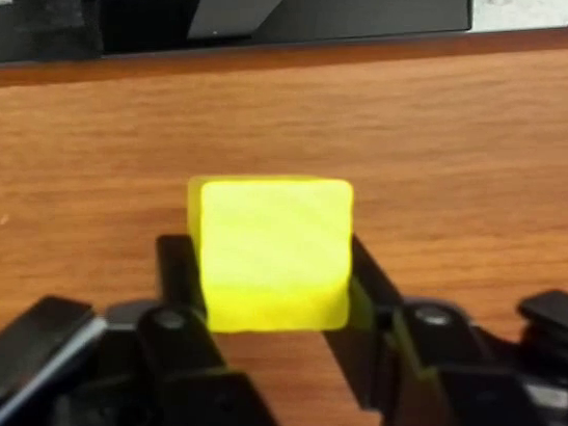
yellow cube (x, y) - 276,246
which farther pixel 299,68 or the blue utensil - Can't see any blue utensil.
